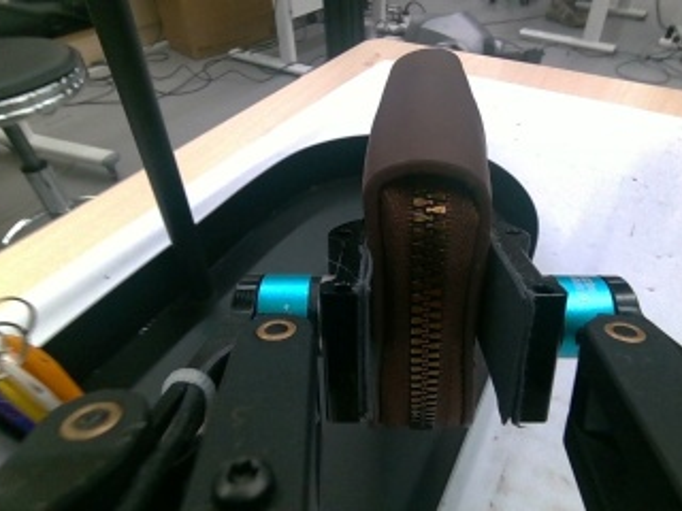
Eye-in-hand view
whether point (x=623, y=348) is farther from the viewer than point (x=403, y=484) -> No.
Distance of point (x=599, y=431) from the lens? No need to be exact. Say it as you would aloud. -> Seven centimetres.
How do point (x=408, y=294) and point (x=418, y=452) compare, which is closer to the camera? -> Point (x=408, y=294).
